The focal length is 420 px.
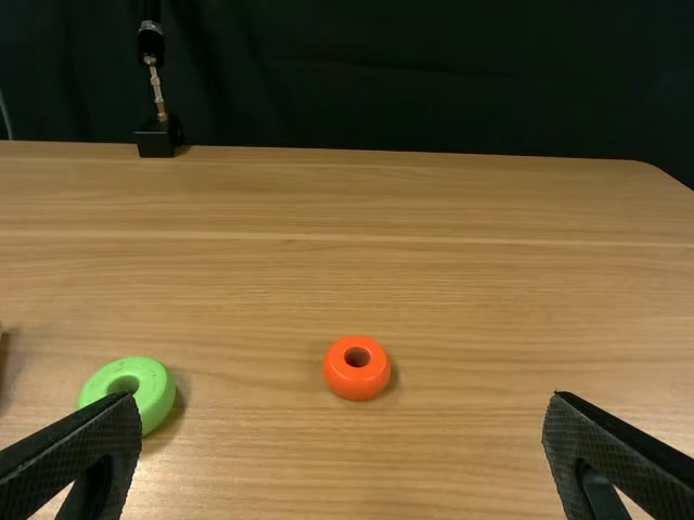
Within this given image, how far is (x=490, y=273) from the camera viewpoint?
1.247ft

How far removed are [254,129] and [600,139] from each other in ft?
1.865

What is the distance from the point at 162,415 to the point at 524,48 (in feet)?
2.182

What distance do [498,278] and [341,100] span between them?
16.94 inches

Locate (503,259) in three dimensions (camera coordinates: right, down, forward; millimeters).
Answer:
(155, -2, 398)

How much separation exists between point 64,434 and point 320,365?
0.223 metres

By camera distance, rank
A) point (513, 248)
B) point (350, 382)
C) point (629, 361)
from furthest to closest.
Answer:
point (513, 248) > point (629, 361) > point (350, 382)

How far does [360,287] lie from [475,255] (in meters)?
0.125

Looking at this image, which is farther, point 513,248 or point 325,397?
point 513,248

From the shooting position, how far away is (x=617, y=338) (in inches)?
12.59

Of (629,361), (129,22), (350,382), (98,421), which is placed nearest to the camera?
(98,421)

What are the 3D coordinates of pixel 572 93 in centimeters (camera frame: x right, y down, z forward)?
(35.7, -26.0, 64.2)

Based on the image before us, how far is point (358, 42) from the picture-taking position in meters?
0.627

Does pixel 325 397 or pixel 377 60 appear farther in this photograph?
pixel 377 60

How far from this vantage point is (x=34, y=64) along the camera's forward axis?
2.176ft

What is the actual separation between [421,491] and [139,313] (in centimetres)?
23.7

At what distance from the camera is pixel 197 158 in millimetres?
564

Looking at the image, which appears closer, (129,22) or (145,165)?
(145,165)

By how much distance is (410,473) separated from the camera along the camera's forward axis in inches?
9.05

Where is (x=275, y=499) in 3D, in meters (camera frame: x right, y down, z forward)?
(-0.033, 0.124, 0.216)

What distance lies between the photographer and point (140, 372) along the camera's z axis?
254mm

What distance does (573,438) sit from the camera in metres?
0.082

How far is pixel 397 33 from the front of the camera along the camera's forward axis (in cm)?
61.7
